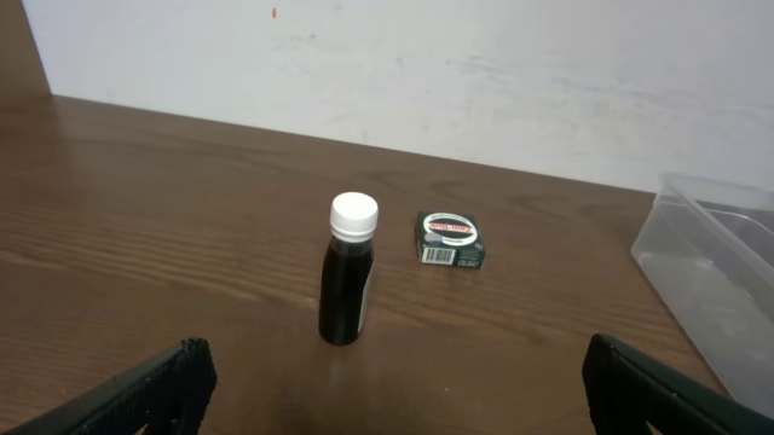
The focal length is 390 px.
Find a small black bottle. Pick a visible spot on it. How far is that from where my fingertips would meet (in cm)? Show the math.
Where the fingertips would meet: at (385, 357), depth ~ 9.5 cm
Small black bottle: at (347, 266), depth ~ 25.8 cm
Ahead = object depth - fingertip depth = 25.8 - 9.5 = 16.3 cm
Right of the fingertips ~ -2.6 cm
Down from the fingertips ~ -0.2 cm
Distance = sqrt(ahead**2 + right**2 + down**2) = sqrt(16.3**2 + (-2.6)**2 + (-0.2)**2) = 16.5 cm
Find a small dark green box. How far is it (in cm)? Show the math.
Pixel: (450, 243)
Edges: (416, 236), (483, 242)
Size in the image = sqrt((483 - 416)**2 + (242 - 236)**2) = 67 px
True size ~ 6.6 cm
Distance from the camera = focal length * true size / size in the image = 390 * 6.6 / 67 = 38.4 cm
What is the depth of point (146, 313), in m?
0.292
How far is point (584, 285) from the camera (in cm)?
39.7
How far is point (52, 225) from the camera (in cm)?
35.8
